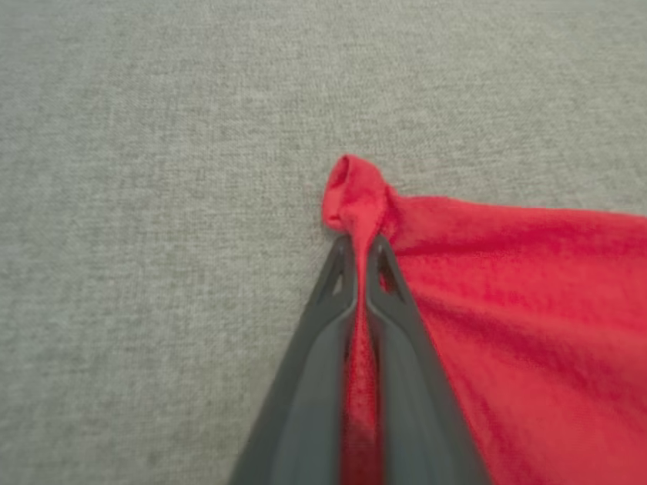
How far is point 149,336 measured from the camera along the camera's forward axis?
81mm

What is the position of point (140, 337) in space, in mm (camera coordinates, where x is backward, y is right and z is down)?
(-81, -38, 20)

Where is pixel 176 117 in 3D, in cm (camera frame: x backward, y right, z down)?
(-11.2, -4.3, -3.7)

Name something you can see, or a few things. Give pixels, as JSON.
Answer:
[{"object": "jersey", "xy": [588, 308]}]

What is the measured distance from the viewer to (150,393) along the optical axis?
0.076m

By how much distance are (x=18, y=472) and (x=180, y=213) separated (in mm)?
59

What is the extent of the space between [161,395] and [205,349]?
0.011 metres

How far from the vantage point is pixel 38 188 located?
0.325 ft

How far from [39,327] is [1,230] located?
30mm

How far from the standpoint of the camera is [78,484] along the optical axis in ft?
0.219

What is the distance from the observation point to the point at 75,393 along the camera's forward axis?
0.250ft

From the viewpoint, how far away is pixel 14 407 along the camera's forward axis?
74mm

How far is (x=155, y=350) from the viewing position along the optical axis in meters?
0.080

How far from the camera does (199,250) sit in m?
0.091
